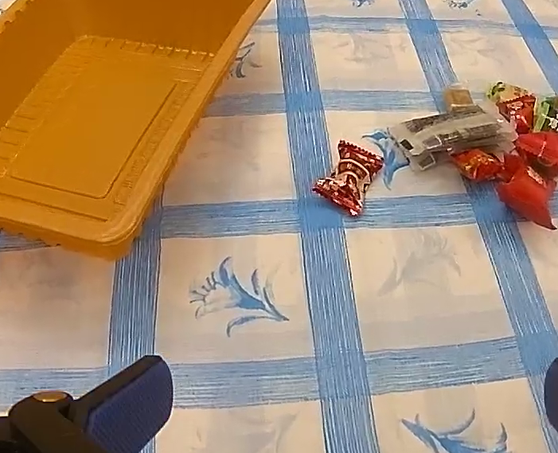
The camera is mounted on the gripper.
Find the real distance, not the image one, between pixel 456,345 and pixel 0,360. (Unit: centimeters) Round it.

27

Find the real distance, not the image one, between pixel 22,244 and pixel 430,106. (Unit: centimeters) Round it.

32

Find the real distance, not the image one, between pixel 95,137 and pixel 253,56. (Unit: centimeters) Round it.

15

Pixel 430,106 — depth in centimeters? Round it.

45

